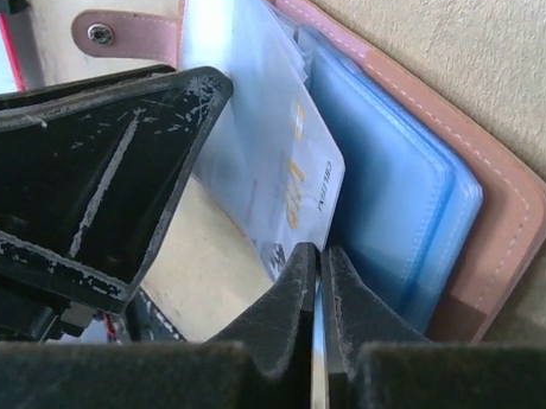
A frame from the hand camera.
Q: Find the distance between point (290, 343) and the camera.
A) 15 cm
B) 8 cm
A: B)
Q: From where this photo was taken, how far away is point (533, 4)?
A) 5 cm
B) 9 cm
A: B)
Q: Estimate the distance that separates point (280, 196) and point (278, 81).
A) 1 cm
B) 2 cm
C) 4 cm
A: C)
Q: What's the as-the-crow-flies distance from point (290, 343) to point (362, 206)?
A) 12 cm
B) 6 cm
A: B)
Q: Compare point (210, 93) with point (362, 206): which one is closer to the camera?
A) point (210, 93)
B) point (362, 206)
A: B)
Q: Does point (385, 333) sit beyond the 4 cm mark from the camera?
A) No
B) Yes
A: B)
